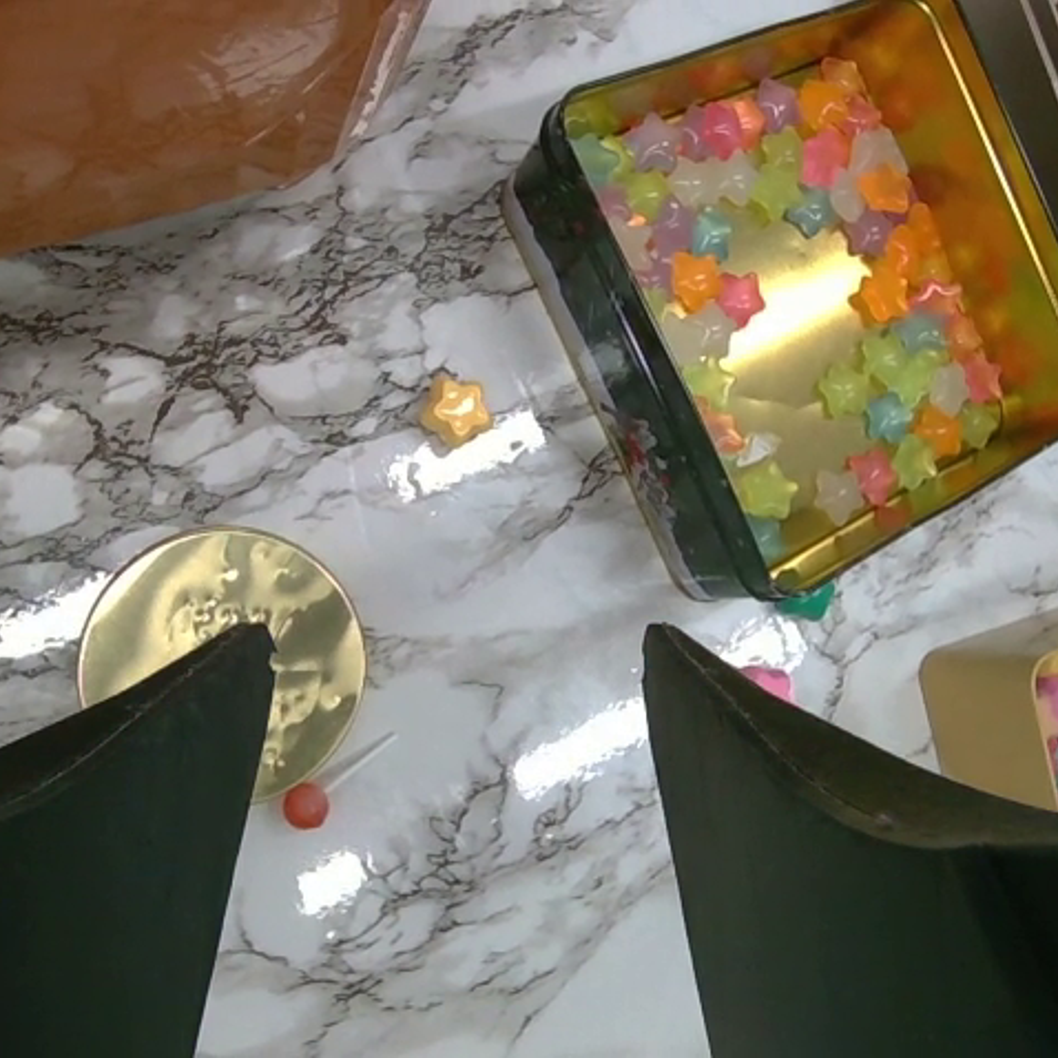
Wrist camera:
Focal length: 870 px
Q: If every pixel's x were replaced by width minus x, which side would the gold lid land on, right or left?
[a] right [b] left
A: [a] right
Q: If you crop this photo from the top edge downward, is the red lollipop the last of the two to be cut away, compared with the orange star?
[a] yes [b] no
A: [a] yes
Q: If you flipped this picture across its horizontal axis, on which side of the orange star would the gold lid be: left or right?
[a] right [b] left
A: [b] left
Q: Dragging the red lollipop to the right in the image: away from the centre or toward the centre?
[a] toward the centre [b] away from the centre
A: [a] toward the centre
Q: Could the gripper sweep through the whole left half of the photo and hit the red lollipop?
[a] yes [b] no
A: [a] yes
